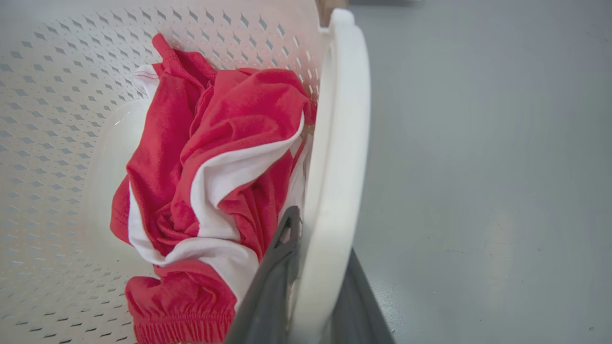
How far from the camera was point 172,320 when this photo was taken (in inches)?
5.33

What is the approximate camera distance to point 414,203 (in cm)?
18.9

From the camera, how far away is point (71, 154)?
205mm

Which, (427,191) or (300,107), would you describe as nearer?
(300,107)

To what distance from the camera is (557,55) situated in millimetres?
175

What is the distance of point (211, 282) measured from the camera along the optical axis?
0.452ft

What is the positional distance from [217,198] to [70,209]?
17.7cm

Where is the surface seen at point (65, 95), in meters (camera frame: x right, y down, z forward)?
(-0.205, -0.082, 0.191)

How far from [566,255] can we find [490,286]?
2.19 inches

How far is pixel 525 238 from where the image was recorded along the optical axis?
16.1cm

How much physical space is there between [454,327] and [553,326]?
6.7 centimetres

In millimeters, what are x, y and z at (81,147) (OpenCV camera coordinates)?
(-206, -40, 210)

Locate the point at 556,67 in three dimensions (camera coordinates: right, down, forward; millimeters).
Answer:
(198, -98, 174)

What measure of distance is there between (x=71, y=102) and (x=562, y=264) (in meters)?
0.40

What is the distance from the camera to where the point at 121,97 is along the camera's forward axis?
0.22m

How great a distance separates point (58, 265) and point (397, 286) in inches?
10.72

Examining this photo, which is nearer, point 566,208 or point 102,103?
point 566,208

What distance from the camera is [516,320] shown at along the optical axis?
0.15 meters

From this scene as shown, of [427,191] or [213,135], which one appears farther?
[427,191]

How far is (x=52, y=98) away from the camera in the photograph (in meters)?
0.18

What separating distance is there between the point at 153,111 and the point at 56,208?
14.4 cm
